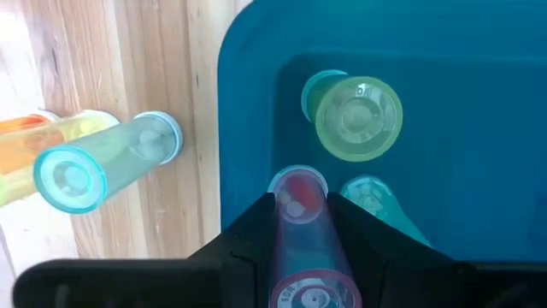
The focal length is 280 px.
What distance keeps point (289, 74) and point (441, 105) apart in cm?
7.2

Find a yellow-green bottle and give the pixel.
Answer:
(357, 119)

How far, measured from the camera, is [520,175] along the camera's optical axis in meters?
0.136

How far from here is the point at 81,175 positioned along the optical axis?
0.274 feet

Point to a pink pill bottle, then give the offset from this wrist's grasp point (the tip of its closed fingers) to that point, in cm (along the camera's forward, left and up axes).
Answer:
(301, 239), offset (-2.5, 0.3, -0.7)

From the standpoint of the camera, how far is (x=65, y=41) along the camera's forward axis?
13.0 centimetres

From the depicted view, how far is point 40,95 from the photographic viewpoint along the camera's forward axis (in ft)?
0.452

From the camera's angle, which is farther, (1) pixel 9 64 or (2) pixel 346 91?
(1) pixel 9 64

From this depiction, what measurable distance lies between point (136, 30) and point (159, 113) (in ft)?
0.127

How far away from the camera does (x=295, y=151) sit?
137 millimetres

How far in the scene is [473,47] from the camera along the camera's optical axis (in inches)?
4.71

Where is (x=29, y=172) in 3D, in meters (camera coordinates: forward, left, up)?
(0.092, 0.083, -0.006)

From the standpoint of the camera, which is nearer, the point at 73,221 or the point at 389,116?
the point at 389,116

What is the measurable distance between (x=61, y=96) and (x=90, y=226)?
0.074 m

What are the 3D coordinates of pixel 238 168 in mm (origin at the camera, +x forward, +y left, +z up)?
(141, 18, -7)

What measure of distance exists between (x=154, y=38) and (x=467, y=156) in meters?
0.159

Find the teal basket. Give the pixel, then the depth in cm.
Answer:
(479, 154), 13.4 cm

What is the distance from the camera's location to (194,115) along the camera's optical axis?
13.7 cm

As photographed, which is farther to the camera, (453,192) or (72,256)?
(72,256)

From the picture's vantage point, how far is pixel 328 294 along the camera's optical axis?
0.071 m
